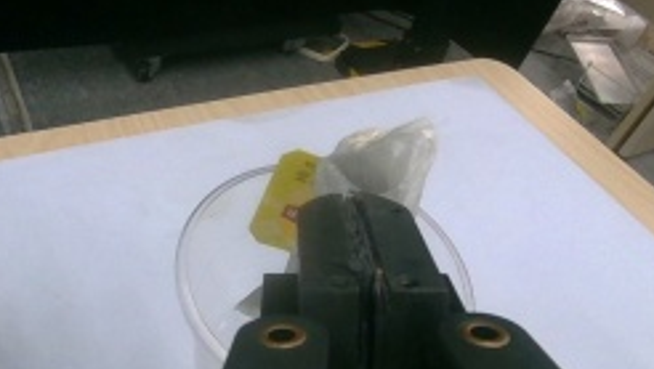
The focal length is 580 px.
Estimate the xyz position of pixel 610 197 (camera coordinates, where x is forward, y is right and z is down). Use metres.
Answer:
(0.351, 0.167, 0.008)

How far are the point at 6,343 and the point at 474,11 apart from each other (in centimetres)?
140.0

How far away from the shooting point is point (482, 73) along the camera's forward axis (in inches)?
17.60

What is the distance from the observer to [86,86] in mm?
1257

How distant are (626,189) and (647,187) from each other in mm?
22

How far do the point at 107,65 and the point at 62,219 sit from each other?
3.885ft

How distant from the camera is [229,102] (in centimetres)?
33.8

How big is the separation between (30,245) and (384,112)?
0.21 metres

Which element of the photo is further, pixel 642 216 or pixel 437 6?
pixel 437 6

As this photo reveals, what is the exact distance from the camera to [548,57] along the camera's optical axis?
1.90 metres

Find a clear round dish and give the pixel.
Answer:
(216,245)

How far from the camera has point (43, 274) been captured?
0.22 meters

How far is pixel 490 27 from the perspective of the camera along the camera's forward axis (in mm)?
1429

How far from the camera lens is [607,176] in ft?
1.27

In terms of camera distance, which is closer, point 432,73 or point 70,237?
point 70,237

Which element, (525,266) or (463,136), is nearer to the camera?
(525,266)

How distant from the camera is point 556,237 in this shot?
31.4 centimetres

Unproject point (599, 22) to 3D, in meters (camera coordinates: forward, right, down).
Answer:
(2.035, 0.926, -0.553)
